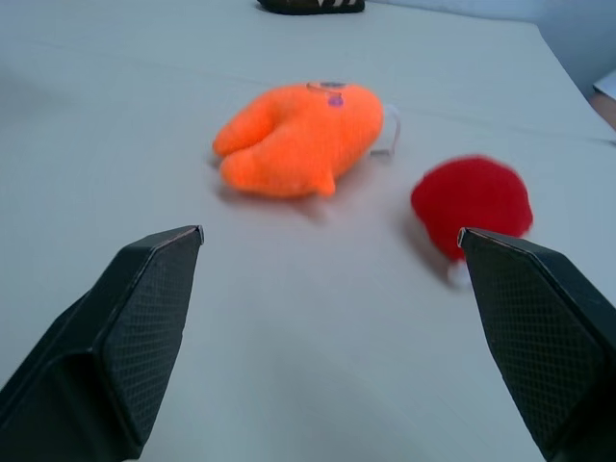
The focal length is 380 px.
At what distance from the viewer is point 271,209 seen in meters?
0.23

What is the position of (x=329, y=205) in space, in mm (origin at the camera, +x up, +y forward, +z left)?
(15, 234, -17)

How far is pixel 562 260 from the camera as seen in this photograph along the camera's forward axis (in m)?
0.07

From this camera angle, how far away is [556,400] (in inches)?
2.52

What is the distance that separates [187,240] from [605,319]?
0.08 meters

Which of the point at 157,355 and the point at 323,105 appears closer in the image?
the point at 157,355

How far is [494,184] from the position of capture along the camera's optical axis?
7.92 inches

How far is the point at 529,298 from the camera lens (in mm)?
71

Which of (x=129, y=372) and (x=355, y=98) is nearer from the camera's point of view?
(x=129, y=372)

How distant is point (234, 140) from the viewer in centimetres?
25.1

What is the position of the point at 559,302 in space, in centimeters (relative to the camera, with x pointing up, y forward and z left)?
(-1.2, 6.3, -4.3)

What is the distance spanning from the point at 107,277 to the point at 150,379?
0.068 ft

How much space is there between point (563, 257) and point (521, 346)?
0.063 ft

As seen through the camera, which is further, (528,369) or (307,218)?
(307,218)

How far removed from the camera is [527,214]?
19.7 centimetres

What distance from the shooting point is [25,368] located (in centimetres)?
5.3

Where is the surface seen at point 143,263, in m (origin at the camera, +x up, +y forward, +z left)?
(-0.006, 0.068, 0.029)

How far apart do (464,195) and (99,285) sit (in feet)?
0.62

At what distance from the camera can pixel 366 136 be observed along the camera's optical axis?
0.772 ft

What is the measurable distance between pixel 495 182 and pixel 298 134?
0.372 feet
